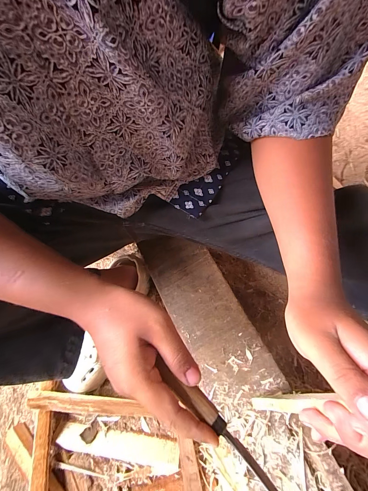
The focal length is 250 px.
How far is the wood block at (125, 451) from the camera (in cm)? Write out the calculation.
Opposite edges: (59, 433), (179, 461)
Real size: about 21.8 cm
Size in pixels = sqrt((179 - 59)^2 + (461 - 433)^2) = 123 px
Distance = focal length * real size / size in pixels = 250 * 21.8 / 123 = 44.3 cm
